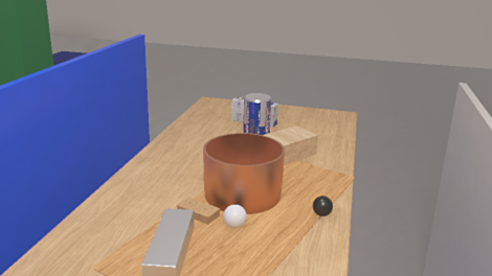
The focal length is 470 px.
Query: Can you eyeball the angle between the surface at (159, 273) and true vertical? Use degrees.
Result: 0°
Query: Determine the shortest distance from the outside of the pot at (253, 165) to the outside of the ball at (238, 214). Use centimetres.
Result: 2 centimeters
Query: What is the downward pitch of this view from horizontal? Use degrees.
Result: 23°
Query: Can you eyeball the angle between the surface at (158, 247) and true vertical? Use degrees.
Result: 90°
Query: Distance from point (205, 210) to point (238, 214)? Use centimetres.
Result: 8 centimeters
